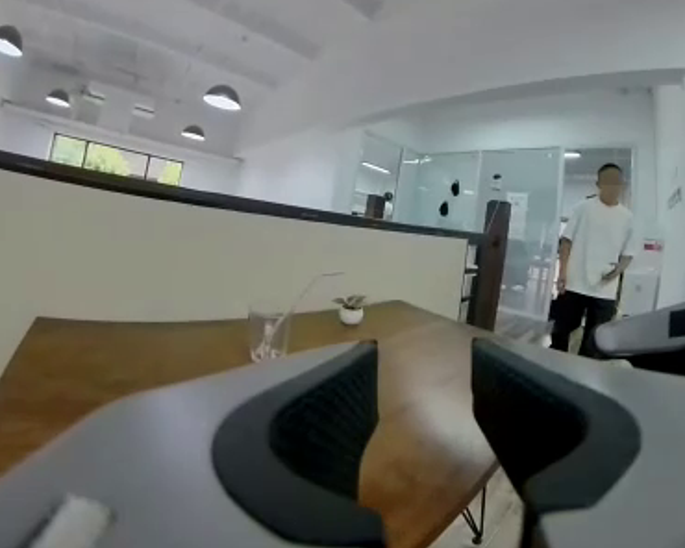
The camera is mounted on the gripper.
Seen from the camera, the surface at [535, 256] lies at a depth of 124 inches.
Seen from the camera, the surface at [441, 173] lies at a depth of 171 inches.
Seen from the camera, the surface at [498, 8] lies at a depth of 57 inches.
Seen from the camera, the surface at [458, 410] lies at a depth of 16 inches.
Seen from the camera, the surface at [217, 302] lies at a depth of 27 inches.
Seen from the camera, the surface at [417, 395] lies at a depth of 18 inches.
